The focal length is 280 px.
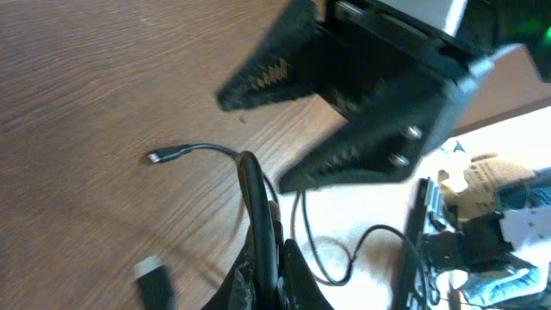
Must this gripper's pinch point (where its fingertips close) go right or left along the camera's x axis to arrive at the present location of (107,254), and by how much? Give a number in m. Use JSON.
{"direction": "left", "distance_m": 0.140}

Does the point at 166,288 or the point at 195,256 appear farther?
the point at 195,256

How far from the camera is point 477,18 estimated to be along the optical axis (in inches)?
6.20

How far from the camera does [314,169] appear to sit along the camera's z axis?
0.132 metres

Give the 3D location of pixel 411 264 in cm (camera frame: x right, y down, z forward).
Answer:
(23.8, 19.1, 48.7)

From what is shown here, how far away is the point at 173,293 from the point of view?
253mm

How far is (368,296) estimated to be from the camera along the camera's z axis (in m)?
0.413

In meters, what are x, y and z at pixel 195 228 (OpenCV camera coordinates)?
(-0.083, 0.074, 0.285)

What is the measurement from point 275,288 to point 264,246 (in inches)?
0.42

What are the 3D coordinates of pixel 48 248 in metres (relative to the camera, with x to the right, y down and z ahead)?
(-0.173, 0.070, 0.210)

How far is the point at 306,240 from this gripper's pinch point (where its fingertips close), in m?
0.291

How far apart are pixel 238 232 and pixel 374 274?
0.252m

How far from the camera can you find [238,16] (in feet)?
1.433

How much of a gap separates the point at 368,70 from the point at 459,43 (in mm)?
45

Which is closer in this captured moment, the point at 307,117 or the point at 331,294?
the point at 331,294

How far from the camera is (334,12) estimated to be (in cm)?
17.3

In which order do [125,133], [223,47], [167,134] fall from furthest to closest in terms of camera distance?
[223,47] > [167,134] > [125,133]

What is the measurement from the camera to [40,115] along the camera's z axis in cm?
23.4

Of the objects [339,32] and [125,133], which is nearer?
[339,32]

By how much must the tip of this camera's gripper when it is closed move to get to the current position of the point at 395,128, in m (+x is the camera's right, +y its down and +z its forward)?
(0.054, -0.046, 0.029)

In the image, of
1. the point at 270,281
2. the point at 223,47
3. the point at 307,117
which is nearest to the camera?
the point at 270,281

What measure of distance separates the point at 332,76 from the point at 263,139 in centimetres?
20.3

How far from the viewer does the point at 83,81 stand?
265 mm

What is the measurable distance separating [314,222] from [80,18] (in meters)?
0.363

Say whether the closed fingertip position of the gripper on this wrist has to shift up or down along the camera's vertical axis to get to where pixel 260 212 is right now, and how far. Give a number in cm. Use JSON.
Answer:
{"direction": "up", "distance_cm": 1.8}

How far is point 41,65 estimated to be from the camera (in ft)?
0.810

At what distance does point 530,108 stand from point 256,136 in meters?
0.851
